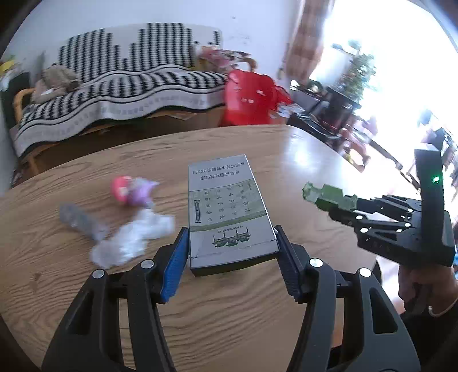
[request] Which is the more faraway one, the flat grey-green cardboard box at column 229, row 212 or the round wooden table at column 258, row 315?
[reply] Looks like the round wooden table.
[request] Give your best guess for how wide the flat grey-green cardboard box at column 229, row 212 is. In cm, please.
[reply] Roughly 5.6 cm.
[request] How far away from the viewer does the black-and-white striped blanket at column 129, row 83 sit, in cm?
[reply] I'd estimate 74.3 cm.
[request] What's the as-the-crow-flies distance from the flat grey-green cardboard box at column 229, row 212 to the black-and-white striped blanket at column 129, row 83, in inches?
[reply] I get 40.3 in.
